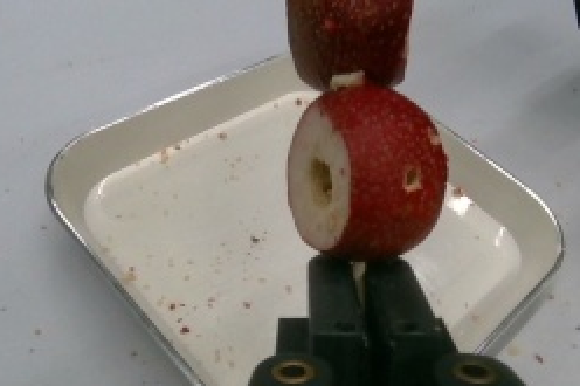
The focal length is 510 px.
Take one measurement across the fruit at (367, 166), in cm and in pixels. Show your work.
True span ≈ 2.9 cm
Endpoints: (367, 83), (367, 260)
Apparent span = 260 - 83 = 177 px
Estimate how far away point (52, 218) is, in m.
0.18
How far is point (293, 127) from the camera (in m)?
0.23
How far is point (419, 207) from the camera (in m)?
0.08
